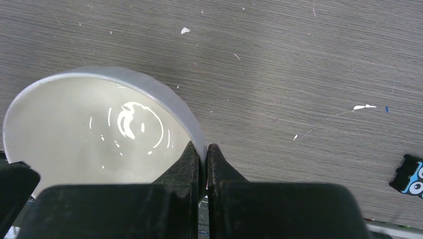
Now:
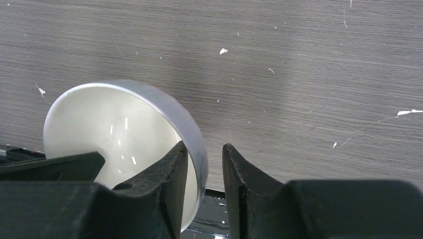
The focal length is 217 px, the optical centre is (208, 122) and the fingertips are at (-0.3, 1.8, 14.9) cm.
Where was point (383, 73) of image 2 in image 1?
[345, 68]
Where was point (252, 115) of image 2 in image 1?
[214, 104]
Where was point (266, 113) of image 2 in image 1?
[229, 103]
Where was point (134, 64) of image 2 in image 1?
[77, 38]
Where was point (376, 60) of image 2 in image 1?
[340, 54]
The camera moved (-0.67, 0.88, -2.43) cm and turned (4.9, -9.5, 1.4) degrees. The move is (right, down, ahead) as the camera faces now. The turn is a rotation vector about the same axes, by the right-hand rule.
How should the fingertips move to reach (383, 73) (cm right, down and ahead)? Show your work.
Match in image 1: (345, 68)
Lens distortion: small, but there's too little parallax to triangulate reliably
Depth by eye ≈ 24.8 cm
Right of the camera ≈ 20.3 cm
Down from the camera ≈ -5.6 cm
Offset = (right, down, depth) - fingertips = (20.3, -5.6, 24.8) - (-0.3, 1.8, 14.9) = (20.6, -7.4, 9.9) cm
Between the fingers? no
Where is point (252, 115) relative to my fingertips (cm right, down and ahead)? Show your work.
Match in image 1: (214, 104)
Lens distortion: small
Corrected for the turn = (214, 104) rotated by (-4.9, 9.5, -1.4) degrees = (250, 122)
Shift in y = 122 - 115 = 7 px, too small to triangulate
Depth by eye ≈ 28.1 cm
Right of the camera = (x - centre x) * depth / focal length = (252 - 208) * 28.1 / 217 = 5.7 cm
Down from the camera = (y - centre y) * depth / focal length = (115 - 122) * 28.1 / 217 = -0.9 cm
Offset = (right, down, depth) - fingertips = (5.7, -0.9, 28.1) - (-0.3, 1.8, 14.9) = (6.0, -2.7, 13.2) cm
Between the fingers? no
